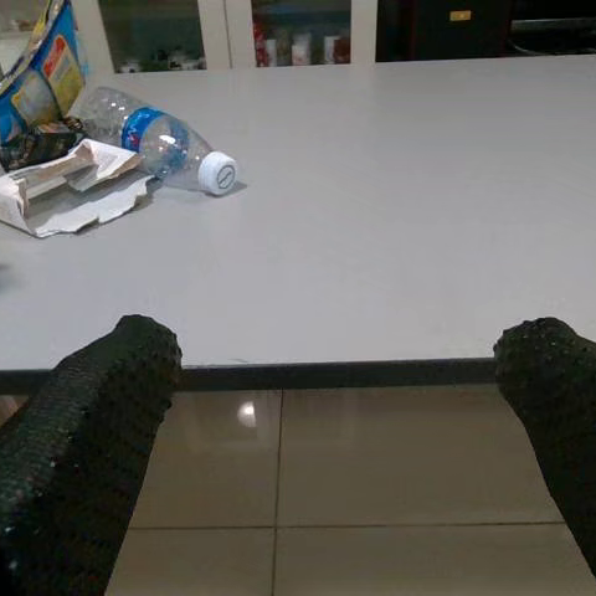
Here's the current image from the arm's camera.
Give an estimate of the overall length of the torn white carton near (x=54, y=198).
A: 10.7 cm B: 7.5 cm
A
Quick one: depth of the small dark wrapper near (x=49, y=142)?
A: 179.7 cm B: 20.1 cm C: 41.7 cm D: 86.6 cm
C
